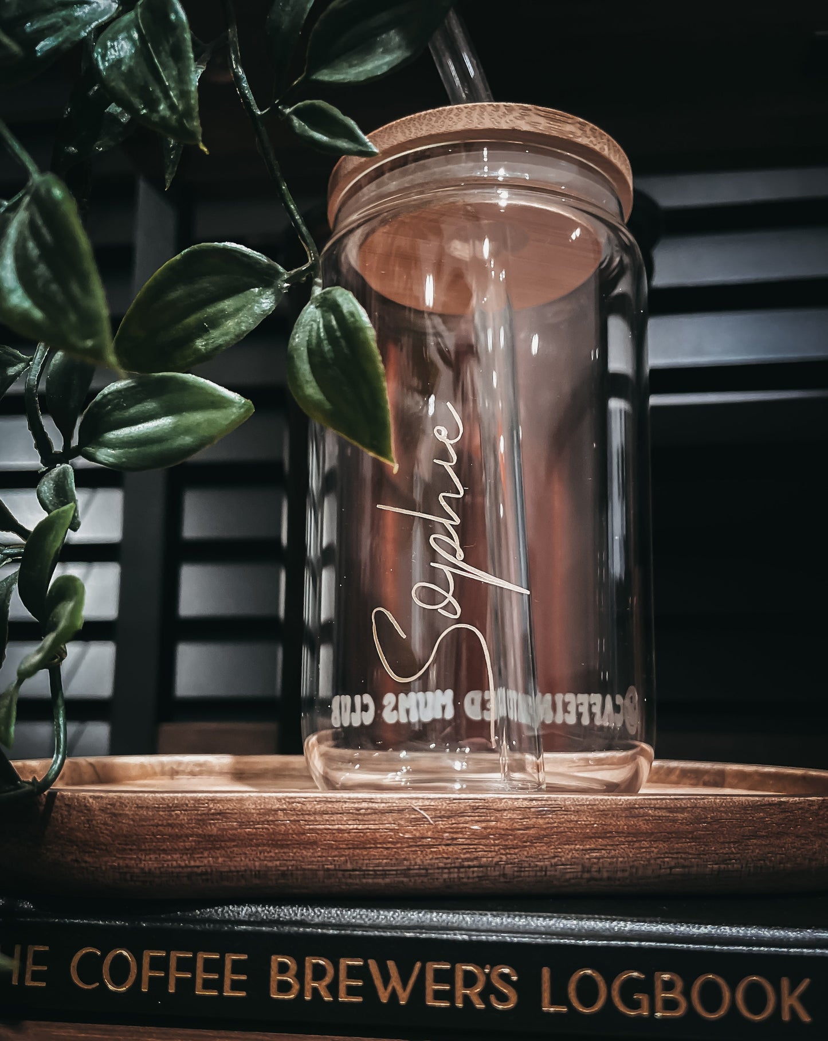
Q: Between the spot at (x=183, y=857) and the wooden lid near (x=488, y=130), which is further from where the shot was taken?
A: the wooden lid near (x=488, y=130)
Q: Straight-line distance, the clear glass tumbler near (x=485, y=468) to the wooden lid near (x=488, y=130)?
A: ~7.4 cm
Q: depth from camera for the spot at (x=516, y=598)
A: ~26.2 cm
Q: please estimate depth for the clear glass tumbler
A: ~26.6 cm
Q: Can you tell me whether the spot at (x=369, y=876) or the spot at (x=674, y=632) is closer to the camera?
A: the spot at (x=369, y=876)
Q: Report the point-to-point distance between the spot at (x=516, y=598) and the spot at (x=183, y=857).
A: ~9.3 cm
